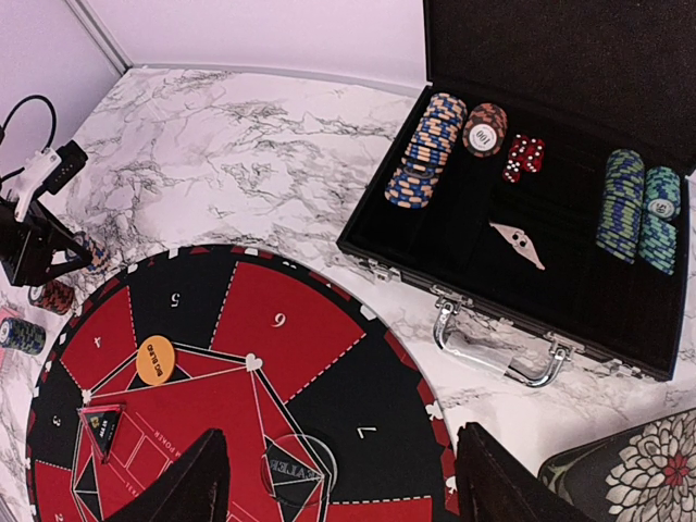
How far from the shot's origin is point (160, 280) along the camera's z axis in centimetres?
36.3

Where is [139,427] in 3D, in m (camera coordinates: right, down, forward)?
(-0.190, 0.162, 0.300)

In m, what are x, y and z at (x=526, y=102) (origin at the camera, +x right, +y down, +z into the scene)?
(0.183, -0.152, 0.314)

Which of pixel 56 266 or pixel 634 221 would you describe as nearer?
pixel 634 221

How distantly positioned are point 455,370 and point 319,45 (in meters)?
0.400

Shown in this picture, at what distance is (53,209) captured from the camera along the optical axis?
474 millimetres

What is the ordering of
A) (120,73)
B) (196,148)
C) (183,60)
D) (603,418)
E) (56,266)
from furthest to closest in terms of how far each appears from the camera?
(120,73) → (183,60) → (196,148) → (56,266) → (603,418)

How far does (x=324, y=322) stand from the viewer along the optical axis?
309mm

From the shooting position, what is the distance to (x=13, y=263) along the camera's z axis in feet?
0.867

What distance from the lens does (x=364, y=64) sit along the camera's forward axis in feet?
1.372

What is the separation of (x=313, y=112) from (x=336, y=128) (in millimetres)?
44

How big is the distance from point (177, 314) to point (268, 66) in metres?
0.365

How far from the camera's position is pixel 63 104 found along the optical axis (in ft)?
1.808

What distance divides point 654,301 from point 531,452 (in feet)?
0.523

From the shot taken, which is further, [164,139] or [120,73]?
[120,73]

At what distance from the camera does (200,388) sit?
30.5 cm

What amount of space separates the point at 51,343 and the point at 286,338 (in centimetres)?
32.4

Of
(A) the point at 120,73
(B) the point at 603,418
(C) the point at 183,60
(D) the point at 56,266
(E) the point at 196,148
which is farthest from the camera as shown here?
(A) the point at 120,73

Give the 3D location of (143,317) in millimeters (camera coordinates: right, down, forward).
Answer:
(-202, 61, 350)

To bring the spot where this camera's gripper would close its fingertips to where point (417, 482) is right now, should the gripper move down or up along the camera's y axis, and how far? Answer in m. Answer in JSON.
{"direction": "down", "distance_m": 0.114}

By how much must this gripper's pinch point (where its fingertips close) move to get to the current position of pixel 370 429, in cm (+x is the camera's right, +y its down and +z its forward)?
(2.3, 7.8, 17.2)

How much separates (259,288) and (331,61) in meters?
0.305

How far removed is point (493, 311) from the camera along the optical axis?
264mm

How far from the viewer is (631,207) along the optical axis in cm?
25.1

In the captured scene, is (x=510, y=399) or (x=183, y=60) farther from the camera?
(x=183, y=60)

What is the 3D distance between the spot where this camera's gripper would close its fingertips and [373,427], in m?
0.190

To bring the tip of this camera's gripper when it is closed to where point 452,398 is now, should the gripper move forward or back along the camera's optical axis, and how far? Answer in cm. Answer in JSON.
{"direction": "forward", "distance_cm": 17.1}
